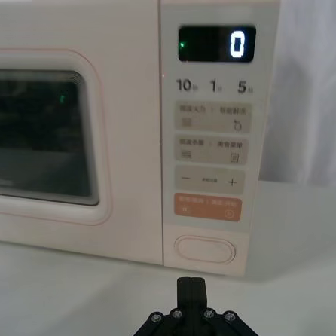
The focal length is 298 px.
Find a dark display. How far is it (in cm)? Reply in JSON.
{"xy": [216, 43], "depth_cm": 20.3}
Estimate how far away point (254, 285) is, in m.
0.30
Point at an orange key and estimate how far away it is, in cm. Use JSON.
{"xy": [208, 207], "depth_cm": 26.0}
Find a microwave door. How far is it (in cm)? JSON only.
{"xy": [48, 136], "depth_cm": 26.9}
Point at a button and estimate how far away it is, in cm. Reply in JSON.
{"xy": [205, 249], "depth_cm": 28.1}
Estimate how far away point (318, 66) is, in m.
0.49
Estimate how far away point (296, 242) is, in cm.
36.1
